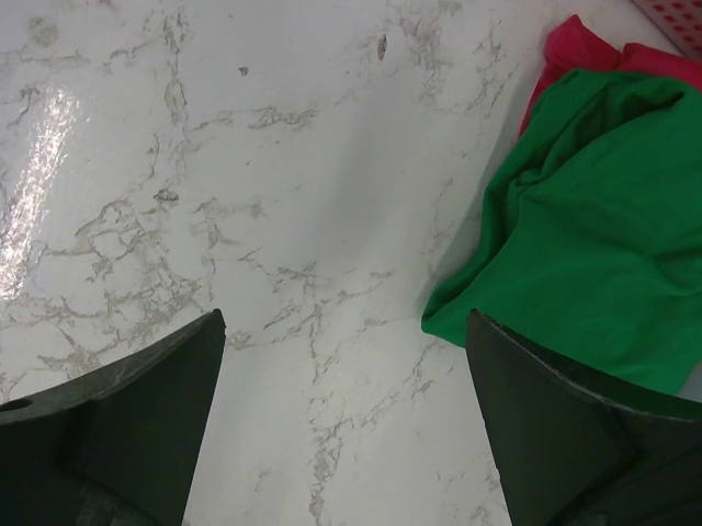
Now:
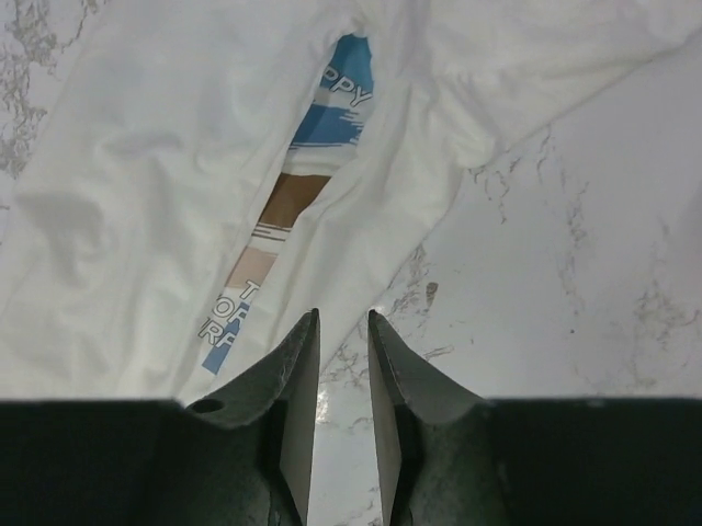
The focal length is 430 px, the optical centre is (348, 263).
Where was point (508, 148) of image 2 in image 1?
out of view
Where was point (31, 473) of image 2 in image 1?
on the gripper
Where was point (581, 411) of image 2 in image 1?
on the gripper
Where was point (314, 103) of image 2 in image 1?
out of view
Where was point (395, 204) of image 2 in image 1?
out of view
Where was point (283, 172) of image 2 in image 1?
out of view
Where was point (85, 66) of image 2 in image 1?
out of view
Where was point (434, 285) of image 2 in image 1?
out of view
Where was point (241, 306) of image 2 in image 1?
out of view
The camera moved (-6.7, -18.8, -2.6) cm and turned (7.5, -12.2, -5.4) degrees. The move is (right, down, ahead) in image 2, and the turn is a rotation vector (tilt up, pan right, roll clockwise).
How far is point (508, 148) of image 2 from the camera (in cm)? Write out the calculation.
In image 1: out of view, so can't triangulate
Depth by eye: about 25.6 cm
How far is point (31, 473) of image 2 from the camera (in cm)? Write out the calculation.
In image 1: it moves with the camera, so can't triangulate
Depth by eye: about 3.1 cm
